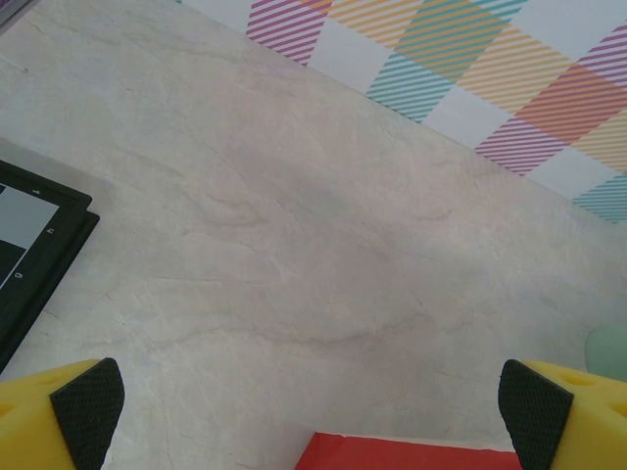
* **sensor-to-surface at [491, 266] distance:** 478 mm
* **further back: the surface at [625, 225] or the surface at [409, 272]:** the surface at [625, 225]
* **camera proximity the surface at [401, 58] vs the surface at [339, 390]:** the surface at [339, 390]
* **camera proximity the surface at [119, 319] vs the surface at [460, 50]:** the surface at [119, 319]
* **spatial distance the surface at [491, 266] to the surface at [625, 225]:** 286 mm
